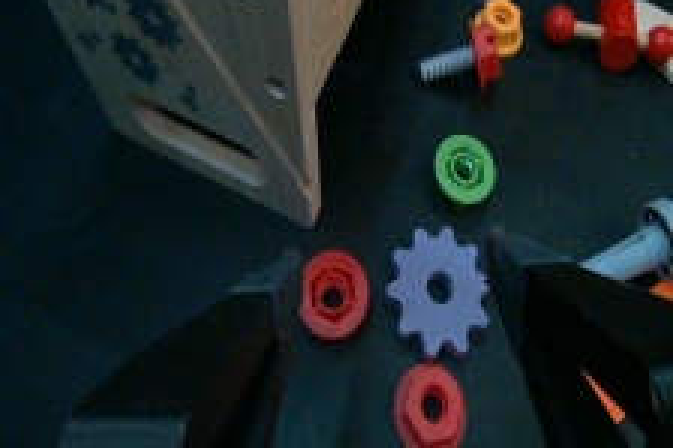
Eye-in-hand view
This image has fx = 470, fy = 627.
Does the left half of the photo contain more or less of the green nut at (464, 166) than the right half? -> Less.
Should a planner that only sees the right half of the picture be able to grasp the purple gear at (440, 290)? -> Yes.
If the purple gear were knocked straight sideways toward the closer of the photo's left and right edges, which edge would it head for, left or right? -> Right.
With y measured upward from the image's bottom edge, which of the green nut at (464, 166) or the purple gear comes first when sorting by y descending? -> The green nut.
